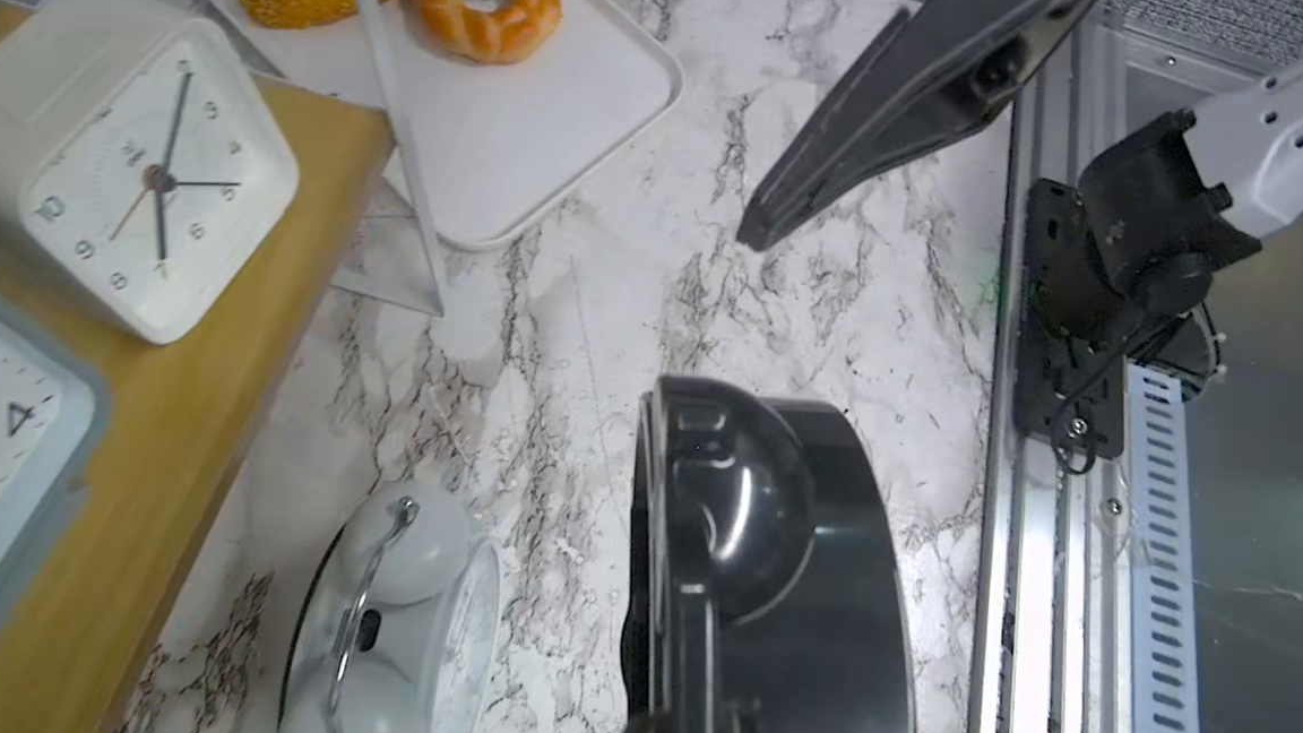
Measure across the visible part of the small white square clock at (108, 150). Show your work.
Real size ≈ 8.4 cm
Edges: (33, 263), (199, 17)
Apparent size = sqrt((199 - 33)^2 + (263 - 17)^2) = 297 px
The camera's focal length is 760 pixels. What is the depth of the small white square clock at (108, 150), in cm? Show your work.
Depth = focal length * real size / apparent size = 760 * 8.4 / 297 = 21.5 cm
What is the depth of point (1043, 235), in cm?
54.1
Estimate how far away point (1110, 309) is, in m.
0.47
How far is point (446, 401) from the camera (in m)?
0.44
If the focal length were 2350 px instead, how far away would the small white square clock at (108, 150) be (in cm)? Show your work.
Depth = focal length * real size / apparent size = 2350 * 8.4 / 297 = 66.5 cm
